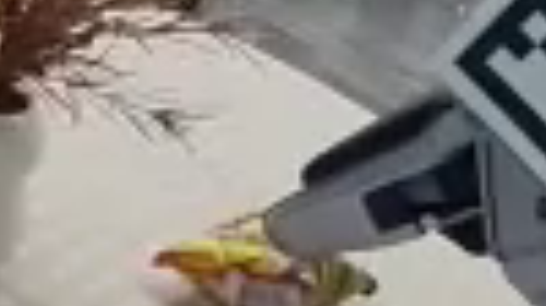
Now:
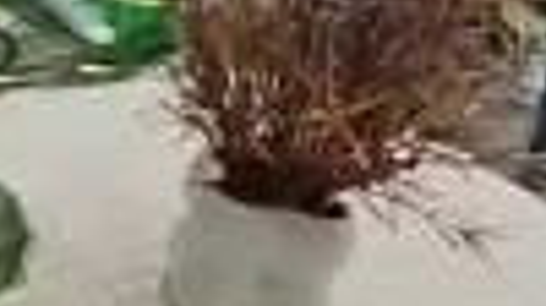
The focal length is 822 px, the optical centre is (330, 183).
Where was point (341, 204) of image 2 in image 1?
[20, 96]
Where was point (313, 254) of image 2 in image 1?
out of view
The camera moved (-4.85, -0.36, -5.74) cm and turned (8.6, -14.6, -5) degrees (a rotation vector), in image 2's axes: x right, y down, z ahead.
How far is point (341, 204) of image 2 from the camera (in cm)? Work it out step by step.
Match in image 1: (20, 96)
Lens distortion: too large to triangulate
Depth by eye ≈ 43.7 cm
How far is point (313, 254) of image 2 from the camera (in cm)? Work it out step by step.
Match in image 1: out of view, so can't triangulate
Depth by eye ≈ 42.4 cm
